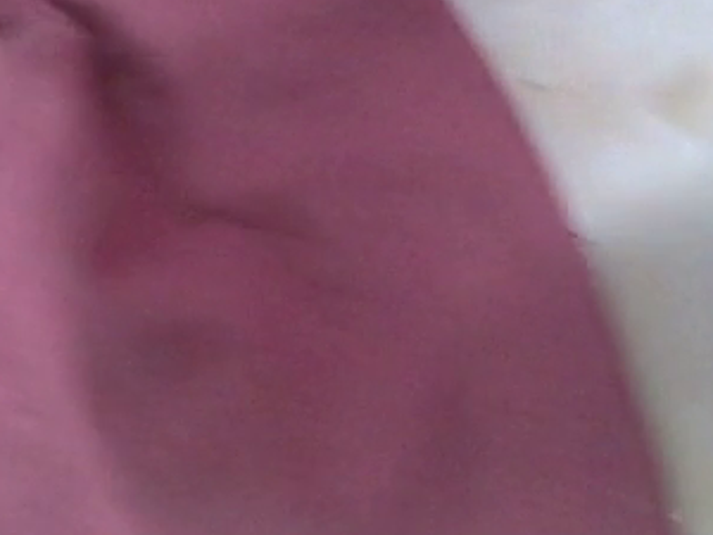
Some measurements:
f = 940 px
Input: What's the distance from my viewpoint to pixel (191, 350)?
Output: The photo places pixel (191, 350) at a depth of 0.160 m.
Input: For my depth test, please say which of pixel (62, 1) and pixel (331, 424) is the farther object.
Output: Depth comparison of pixel (62, 1) and pixel (331, 424): the farther is pixel (62, 1).
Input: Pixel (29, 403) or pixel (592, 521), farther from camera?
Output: Comparing how far pixel (29, 403) and pixel (592, 521) are from the camera, the farther is pixel (29, 403).
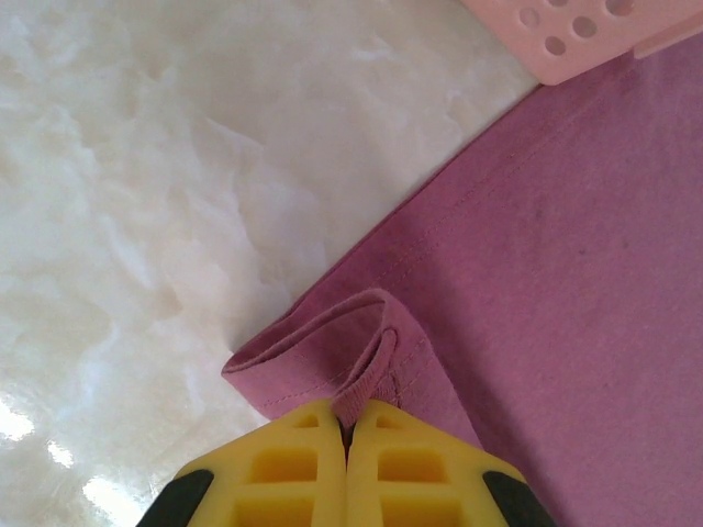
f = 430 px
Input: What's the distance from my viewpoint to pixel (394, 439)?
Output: The photo places pixel (394, 439) at a depth of 0.074 m.
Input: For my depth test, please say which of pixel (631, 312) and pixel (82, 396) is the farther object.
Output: Depth comparison of pixel (631, 312) and pixel (82, 396): the farther is pixel (631, 312).
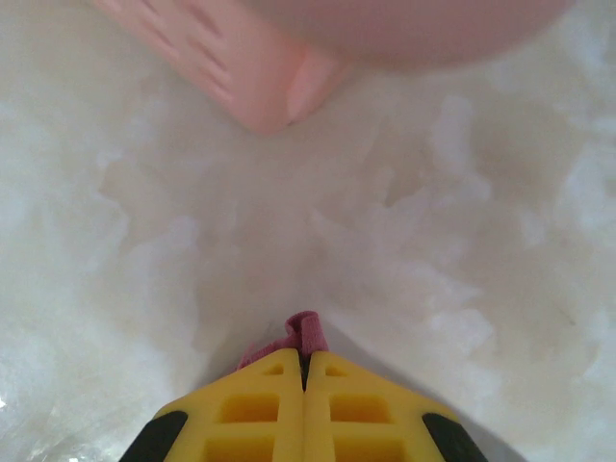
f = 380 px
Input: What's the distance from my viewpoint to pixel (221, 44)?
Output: The photo places pixel (221, 44) at a depth of 0.056 m.
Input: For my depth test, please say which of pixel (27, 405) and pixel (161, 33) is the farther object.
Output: Depth comparison of pixel (27, 405) and pixel (161, 33): the farther is pixel (27, 405).
